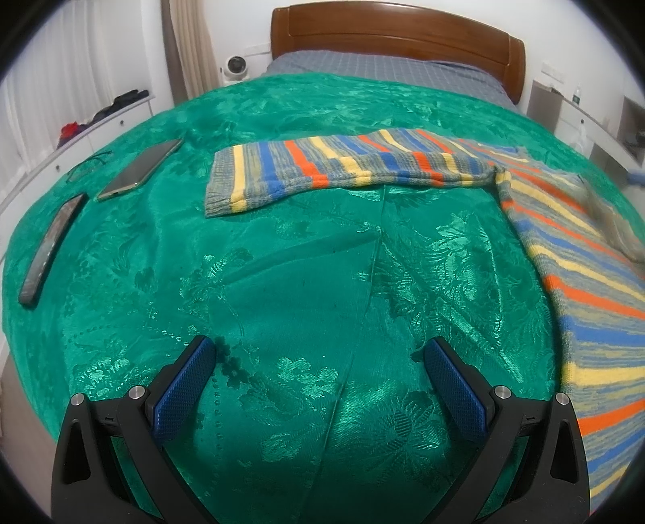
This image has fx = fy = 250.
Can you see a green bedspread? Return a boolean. true
